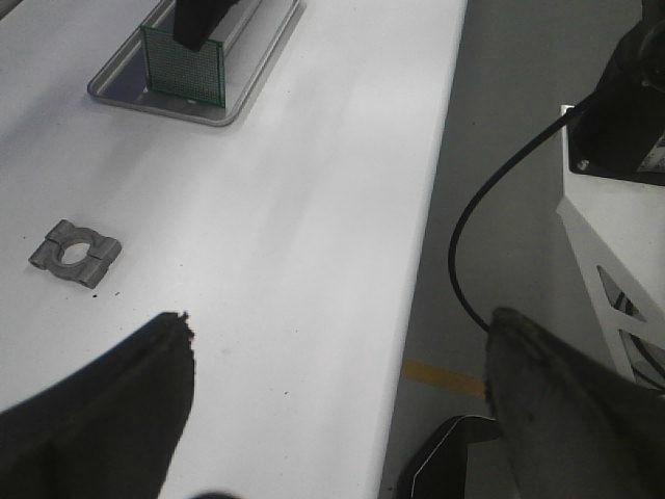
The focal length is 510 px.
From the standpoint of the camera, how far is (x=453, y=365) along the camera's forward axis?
1.049m

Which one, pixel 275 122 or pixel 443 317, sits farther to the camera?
pixel 443 317

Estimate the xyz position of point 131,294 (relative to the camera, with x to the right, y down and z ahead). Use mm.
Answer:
(-142, 48, 359)

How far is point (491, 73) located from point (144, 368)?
164.6 cm

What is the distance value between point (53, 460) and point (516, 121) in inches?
60.08

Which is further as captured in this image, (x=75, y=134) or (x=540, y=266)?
(x=540, y=266)

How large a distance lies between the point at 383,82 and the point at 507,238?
863mm

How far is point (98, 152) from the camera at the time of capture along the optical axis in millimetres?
441

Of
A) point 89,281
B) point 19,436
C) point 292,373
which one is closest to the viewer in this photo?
point 19,436

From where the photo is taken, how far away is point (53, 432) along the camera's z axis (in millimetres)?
66

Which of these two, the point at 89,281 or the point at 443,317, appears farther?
the point at 443,317

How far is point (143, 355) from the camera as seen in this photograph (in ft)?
0.293

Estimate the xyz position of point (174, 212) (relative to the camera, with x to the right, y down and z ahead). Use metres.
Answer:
(-0.126, -0.011, 0.403)

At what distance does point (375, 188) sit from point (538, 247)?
37.22 inches

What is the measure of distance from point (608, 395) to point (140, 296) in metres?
0.334

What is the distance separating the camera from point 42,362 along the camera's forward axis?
1.080ft

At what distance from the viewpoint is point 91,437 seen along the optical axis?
73 millimetres

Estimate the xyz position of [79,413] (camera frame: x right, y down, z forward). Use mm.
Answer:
(-35, 26, 71)

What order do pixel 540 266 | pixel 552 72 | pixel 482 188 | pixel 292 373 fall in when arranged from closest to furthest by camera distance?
1. pixel 292 373
2. pixel 482 188
3. pixel 540 266
4. pixel 552 72

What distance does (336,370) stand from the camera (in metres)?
0.327

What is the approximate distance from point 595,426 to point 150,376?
0.233ft

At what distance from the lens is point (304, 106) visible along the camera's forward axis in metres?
0.479

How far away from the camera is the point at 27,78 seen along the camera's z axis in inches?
19.58
